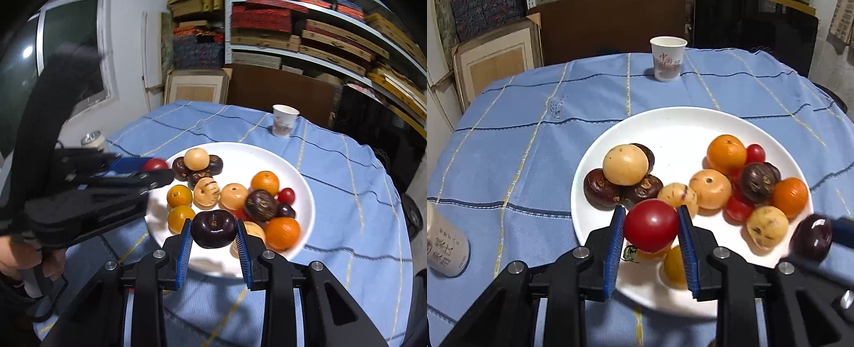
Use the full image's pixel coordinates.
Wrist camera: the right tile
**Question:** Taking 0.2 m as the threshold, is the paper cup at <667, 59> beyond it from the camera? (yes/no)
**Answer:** yes

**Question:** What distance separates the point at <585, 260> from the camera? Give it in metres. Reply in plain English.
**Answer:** The estimated depth of the point at <585, 260> from the camera is 0.076 m.

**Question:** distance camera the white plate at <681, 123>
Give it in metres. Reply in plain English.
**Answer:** The estimated depth of the white plate at <681, 123> from the camera is 0.286 m.

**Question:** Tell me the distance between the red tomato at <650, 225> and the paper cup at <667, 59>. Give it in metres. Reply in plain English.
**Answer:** The estimated distance from the paper cup at <667, 59> to the red tomato at <650, 225> is 0.360 m.

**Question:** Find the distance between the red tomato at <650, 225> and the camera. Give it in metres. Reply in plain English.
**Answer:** From the lens, the red tomato at <650, 225> is about 0.105 m away.

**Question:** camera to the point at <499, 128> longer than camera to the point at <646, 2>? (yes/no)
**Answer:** no

